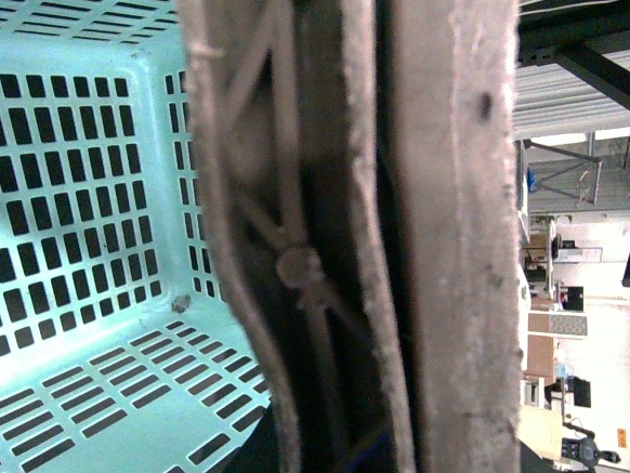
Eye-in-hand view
Q1. Q: distance between the point at [613, 91] and the point at [592, 41]? Measure in cm. No need to be exact. Number only.
A1. 11

Q2. Now find how far the point at [586, 39] is from the point at [578, 1]. Measure in cm. No need to be exact. Number only.
A2. 6

Q3. I'm checking: the point at [592, 41] further than 100 cm from the camera? Yes or no?
A3. no

